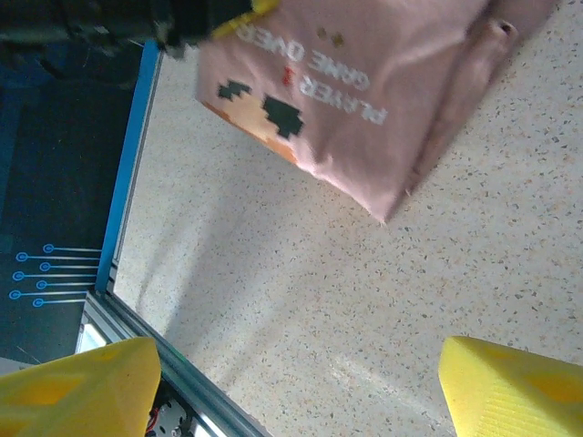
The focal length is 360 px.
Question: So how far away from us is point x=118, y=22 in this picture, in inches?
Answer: 9.3

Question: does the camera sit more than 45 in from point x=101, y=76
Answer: no

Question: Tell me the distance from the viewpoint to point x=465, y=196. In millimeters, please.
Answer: 282

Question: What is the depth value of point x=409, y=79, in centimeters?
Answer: 28.1

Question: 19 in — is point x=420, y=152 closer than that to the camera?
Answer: yes

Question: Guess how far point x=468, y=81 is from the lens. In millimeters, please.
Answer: 286

